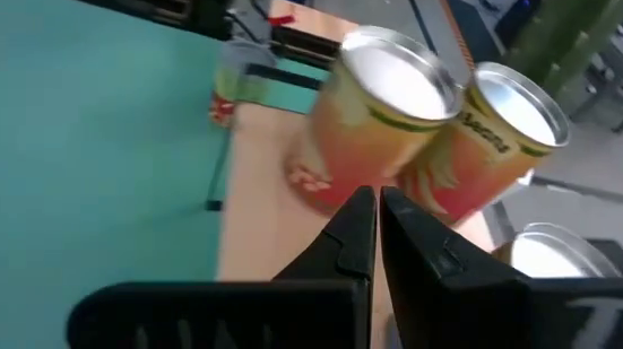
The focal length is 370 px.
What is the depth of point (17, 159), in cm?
31.2
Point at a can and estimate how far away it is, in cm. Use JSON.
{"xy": [390, 94], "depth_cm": 16.9}
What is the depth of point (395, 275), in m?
0.09
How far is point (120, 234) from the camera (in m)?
0.31
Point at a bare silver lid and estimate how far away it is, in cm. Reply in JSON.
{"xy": [398, 70], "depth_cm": 18.5}
